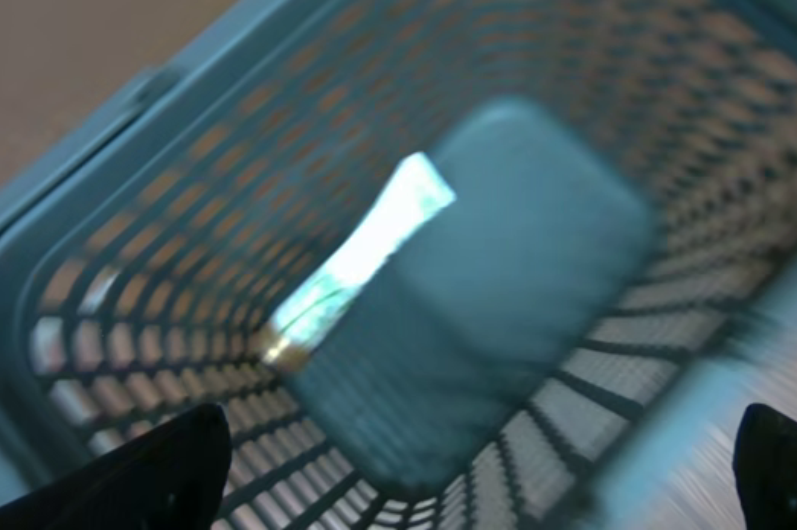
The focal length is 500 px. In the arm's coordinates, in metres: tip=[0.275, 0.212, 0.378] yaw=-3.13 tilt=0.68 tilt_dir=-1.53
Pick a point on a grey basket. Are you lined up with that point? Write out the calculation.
Grey basket: at (701, 121)
Going straight down, the gripper lands at: (481, 382)
Gap right in the picture ≈ 0.155 m
Gap up in the picture ≈ 0.183 m
Picture right, in the arm's axes = (cos(yaw), sin(yaw)) = (cos(-3.13), sin(-3.13)) = (-1.000, -0.012)
Picture up, in the arm's axes = (-sin(yaw), cos(yaw)) = (0.012, -1.000)
Move = gap right × picture right + gap up × picture up = 0.155 × (-1.000, -0.012) + 0.183 × (0.012, -1.000) = (-0.153, -0.185) m
New position = tip + move = (0.275, 0.212) + (-0.153, -0.185) = (0.122, 0.027) m
Length of the move = √((-0.153)² + (-0.185)²) = 0.240 m
Lined up (within 0.02 m)? 0.240 ≥ 0.02, so no
